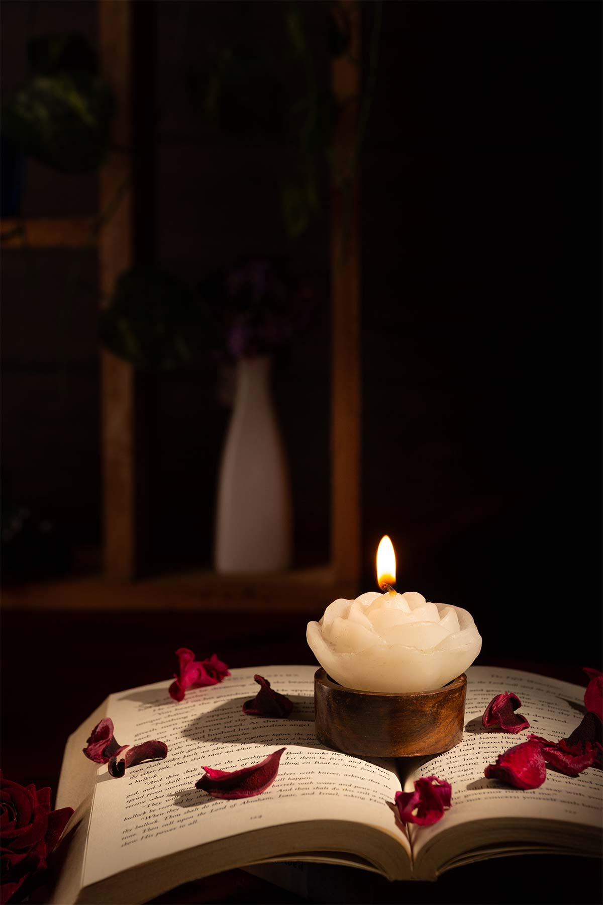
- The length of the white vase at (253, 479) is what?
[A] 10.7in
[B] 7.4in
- [B]
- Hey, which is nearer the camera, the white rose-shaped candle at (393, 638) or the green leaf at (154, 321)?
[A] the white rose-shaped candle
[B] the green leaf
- [A]
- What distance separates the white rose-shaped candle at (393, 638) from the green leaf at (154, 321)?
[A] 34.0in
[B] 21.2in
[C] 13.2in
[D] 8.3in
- [B]
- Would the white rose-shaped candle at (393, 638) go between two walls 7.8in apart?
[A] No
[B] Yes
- [B]
